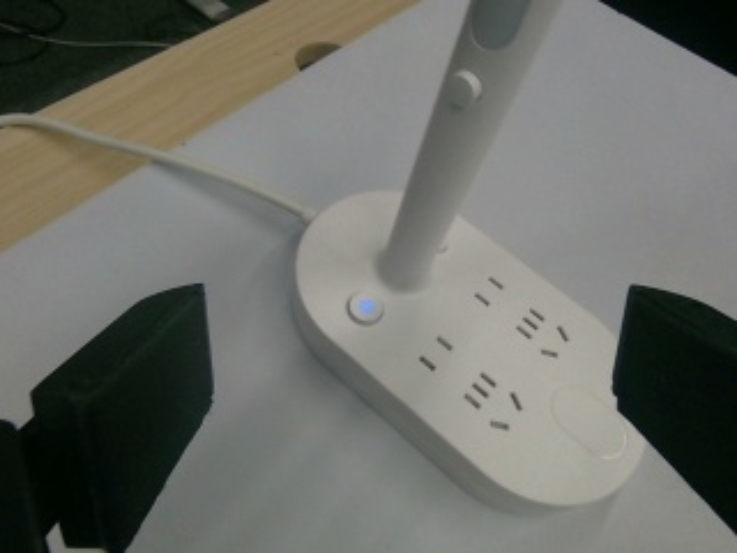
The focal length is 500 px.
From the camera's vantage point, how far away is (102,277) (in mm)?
243

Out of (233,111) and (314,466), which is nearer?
(314,466)

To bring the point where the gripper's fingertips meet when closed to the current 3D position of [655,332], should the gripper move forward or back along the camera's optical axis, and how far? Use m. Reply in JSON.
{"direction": "back", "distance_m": 0.029}

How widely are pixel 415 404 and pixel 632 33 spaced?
41.4 cm

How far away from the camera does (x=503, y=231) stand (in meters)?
0.30

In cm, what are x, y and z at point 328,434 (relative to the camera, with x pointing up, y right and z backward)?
(-7.0, -1.8, -22.2)

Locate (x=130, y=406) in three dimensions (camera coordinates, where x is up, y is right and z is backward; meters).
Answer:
(-0.018, -0.033, -0.068)

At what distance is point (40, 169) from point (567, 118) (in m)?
0.35

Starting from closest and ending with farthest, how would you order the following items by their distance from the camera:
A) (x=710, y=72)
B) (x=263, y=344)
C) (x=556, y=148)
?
(x=263, y=344)
(x=556, y=148)
(x=710, y=72)

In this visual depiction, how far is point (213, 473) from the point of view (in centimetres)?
20.7

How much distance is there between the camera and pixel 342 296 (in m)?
0.23

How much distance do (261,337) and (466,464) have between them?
0.359 feet

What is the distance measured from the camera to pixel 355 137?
31.9 centimetres

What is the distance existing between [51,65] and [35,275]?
1412mm

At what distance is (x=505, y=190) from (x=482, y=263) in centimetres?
9.2

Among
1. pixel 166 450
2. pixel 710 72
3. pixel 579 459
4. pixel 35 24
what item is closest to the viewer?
pixel 166 450

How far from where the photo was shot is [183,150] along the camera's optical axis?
0.959 feet

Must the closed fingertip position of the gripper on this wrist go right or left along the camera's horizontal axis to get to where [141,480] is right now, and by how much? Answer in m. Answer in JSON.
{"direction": "left", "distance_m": 0.041}

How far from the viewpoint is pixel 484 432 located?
0.20 m

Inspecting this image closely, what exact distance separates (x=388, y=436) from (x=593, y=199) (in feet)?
0.69

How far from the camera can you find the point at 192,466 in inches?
8.13

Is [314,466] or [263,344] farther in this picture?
[263,344]

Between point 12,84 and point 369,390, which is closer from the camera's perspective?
point 369,390

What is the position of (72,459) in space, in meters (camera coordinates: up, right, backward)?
(-0.023, -0.037, -0.061)

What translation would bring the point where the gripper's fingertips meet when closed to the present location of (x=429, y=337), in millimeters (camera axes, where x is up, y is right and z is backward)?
(-19, 18, -107)

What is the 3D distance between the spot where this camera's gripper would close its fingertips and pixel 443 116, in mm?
68

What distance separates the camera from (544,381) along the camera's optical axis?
0.22m
